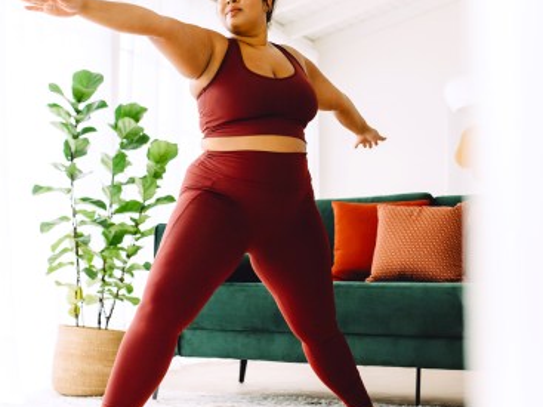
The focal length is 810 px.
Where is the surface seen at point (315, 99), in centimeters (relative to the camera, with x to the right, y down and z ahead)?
(12, -27, 210)

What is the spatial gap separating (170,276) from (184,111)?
140 inches

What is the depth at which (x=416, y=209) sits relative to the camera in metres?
3.40

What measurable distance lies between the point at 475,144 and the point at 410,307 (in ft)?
8.04

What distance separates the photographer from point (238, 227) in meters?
1.92

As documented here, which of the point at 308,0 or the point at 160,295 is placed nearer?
the point at 160,295

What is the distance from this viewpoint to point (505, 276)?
38 cm

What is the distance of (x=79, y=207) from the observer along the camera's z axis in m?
4.16

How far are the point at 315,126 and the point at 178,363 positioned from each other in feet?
9.51

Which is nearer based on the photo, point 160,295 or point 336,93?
point 160,295

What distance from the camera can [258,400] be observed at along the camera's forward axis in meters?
3.23

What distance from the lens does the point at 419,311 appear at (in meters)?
2.78

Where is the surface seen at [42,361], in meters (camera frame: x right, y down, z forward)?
(-1.07, 0.74, 3.87)

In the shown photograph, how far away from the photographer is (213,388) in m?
3.73

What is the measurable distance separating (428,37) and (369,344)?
4763 mm

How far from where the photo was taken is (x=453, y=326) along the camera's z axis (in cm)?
271

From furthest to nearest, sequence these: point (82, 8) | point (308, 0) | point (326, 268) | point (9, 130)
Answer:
point (308, 0), point (9, 130), point (326, 268), point (82, 8)

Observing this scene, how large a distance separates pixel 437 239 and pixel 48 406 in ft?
5.42

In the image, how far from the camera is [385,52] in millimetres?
7215

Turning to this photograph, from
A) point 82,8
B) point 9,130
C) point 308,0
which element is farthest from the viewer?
point 308,0

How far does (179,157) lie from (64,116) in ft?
5.85

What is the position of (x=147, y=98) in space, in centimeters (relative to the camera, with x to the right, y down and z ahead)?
(-75, -63, 490)

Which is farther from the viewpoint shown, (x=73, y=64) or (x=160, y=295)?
(x=73, y=64)
